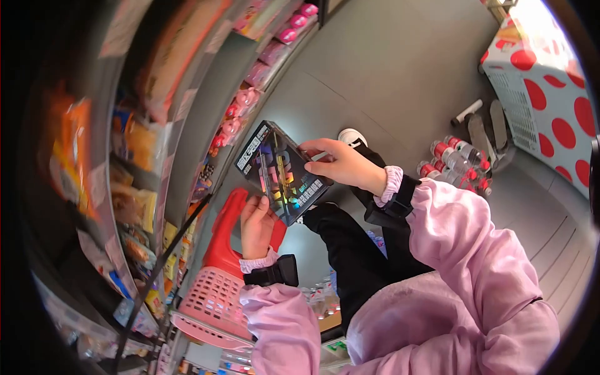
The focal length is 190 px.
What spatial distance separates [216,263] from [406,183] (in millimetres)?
703

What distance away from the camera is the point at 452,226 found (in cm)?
18.9

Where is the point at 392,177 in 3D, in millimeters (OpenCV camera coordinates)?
(105, -8, 235)

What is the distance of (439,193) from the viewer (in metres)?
0.215

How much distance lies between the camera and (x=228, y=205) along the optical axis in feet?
2.888

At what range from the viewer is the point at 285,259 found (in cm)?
33.5

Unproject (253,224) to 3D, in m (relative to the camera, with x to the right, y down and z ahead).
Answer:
(-0.104, 0.072, 0.328)

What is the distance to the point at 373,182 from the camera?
24.4 centimetres

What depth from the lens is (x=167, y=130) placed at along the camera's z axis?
241 millimetres

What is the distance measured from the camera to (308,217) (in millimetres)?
931

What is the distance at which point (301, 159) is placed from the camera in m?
0.310

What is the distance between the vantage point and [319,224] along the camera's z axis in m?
0.849

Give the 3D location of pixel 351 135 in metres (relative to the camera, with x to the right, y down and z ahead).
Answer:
(0.164, -0.202, 0.770)

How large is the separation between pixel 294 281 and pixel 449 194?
0.995 ft

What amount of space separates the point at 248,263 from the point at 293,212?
124mm
